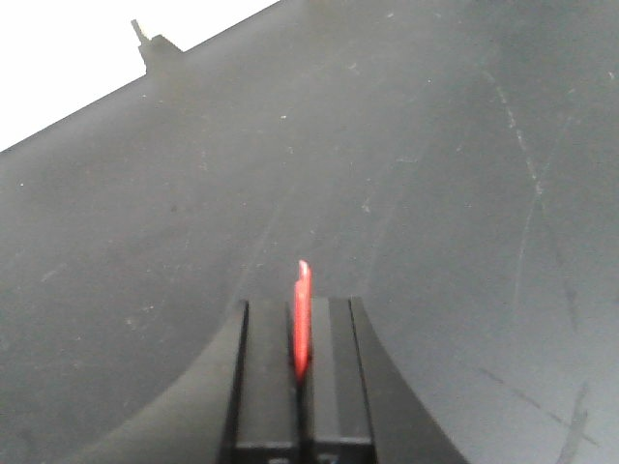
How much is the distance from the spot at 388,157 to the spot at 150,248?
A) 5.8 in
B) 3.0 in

A

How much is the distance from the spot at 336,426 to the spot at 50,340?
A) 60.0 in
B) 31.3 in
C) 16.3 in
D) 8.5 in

D

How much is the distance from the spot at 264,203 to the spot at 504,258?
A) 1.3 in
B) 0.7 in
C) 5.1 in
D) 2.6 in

C

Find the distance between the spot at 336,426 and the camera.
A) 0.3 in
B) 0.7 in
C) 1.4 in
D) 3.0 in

D

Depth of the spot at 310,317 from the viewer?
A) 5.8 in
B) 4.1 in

B

